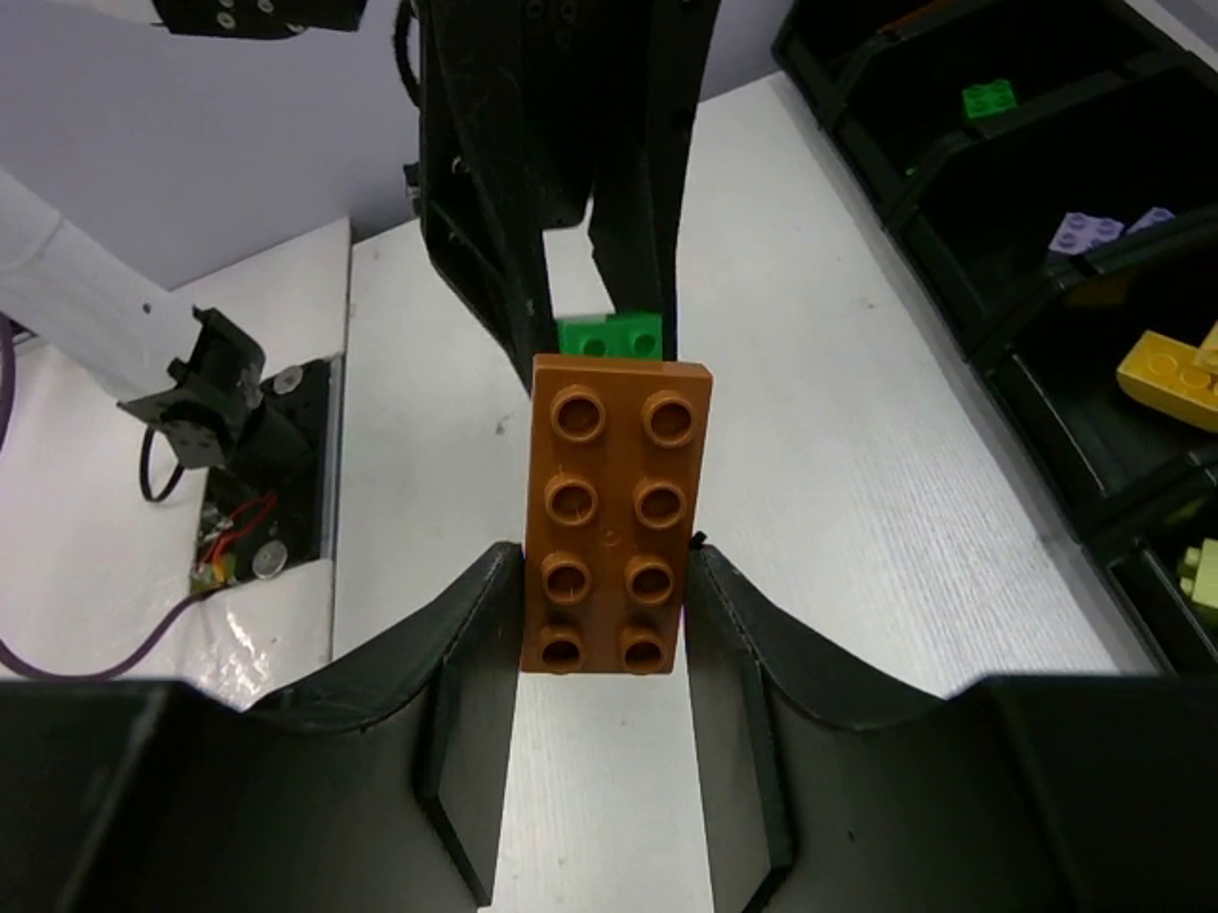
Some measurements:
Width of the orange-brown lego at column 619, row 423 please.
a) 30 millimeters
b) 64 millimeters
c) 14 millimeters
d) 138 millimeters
a
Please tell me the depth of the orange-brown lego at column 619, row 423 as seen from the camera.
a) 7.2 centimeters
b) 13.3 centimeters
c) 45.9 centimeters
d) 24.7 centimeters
b
